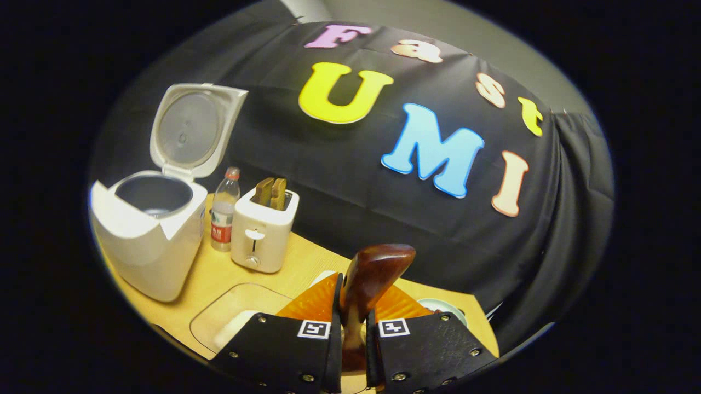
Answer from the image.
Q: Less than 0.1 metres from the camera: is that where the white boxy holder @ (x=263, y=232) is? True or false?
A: False
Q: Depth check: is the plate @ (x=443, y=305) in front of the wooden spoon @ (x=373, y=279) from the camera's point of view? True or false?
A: False
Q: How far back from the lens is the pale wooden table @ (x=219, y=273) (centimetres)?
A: Estimated at 26.5 centimetres.
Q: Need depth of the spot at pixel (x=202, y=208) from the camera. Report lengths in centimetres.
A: About 25.9 centimetres from the camera.
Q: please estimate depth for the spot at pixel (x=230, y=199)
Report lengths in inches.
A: About 11.8 inches from the camera.
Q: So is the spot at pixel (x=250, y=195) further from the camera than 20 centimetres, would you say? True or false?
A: True
